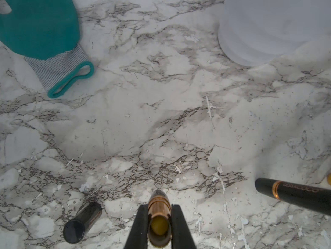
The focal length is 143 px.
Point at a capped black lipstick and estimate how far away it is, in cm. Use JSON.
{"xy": [303, 199], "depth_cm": 13.0}
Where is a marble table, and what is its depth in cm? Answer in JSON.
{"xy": [149, 110], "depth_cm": 19.4}
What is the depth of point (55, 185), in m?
0.176
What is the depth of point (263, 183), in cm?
17.4
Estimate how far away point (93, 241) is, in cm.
16.9
